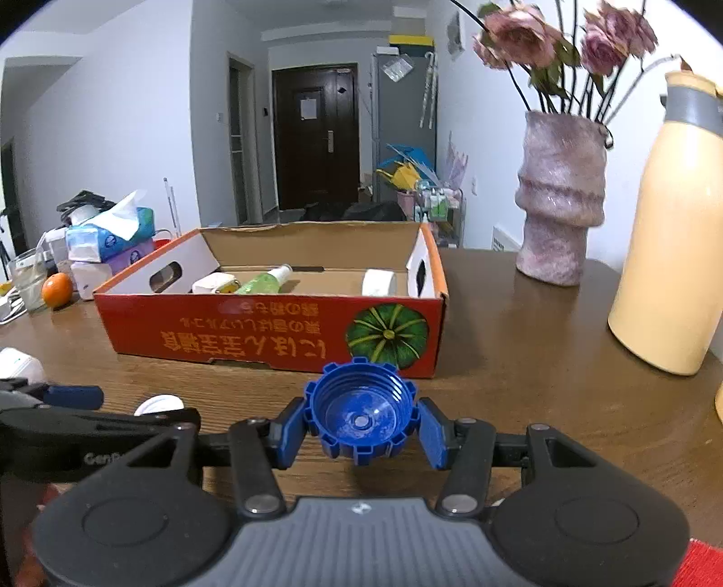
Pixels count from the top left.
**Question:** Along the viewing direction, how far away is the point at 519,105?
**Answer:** 94.0 centimetres

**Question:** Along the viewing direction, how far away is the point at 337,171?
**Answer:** 424.6 centimetres

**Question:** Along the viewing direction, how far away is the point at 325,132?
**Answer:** 396.0 centimetres

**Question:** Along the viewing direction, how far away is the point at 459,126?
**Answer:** 178.9 centimetres

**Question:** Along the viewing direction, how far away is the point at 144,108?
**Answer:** 189.9 centimetres

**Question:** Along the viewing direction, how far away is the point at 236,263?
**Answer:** 46.1 centimetres

